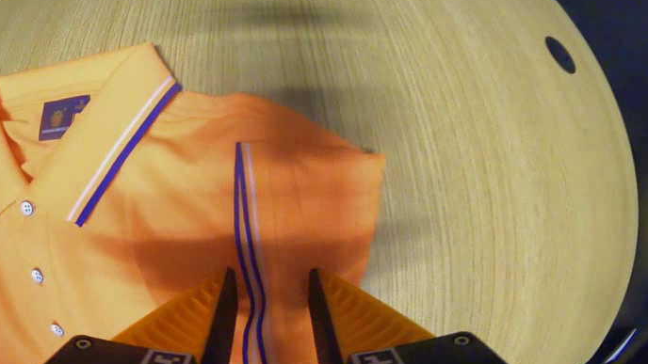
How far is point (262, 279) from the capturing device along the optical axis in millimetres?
144

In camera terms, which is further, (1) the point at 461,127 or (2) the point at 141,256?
(1) the point at 461,127

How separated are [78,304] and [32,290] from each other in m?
0.04

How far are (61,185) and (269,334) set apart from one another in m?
0.14

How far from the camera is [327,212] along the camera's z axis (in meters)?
0.16

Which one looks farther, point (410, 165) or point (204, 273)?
point (410, 165)

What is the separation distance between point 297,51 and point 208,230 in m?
0.13

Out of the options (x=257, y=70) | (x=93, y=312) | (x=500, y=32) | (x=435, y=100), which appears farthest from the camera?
(x=500, y=32)

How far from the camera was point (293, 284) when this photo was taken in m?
0.15

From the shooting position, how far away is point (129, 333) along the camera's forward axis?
0.252 ft

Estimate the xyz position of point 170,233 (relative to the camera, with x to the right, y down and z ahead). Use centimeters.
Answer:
(-7.5, 3.1, 13.5)

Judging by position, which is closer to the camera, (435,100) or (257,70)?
(257,70)

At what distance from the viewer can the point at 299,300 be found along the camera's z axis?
0.15m

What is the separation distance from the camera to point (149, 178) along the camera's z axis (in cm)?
13.5

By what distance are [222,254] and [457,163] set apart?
153 millimetres

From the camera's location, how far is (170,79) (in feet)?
0.48

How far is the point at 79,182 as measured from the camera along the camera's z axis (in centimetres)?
11.9

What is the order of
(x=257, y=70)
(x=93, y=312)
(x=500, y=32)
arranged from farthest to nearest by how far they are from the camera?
(x=500, y=32), (x=257, y=70), (x=93, y=312)

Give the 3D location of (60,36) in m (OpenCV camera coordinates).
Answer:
(-0.202, -0.127, 0.141)

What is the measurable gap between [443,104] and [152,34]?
20.8 centimetres

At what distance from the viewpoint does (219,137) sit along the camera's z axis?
0.15m

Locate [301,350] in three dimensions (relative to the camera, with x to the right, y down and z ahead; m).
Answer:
(-0.007, 0.105, 0.141)

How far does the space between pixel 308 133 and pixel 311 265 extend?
0.263ft
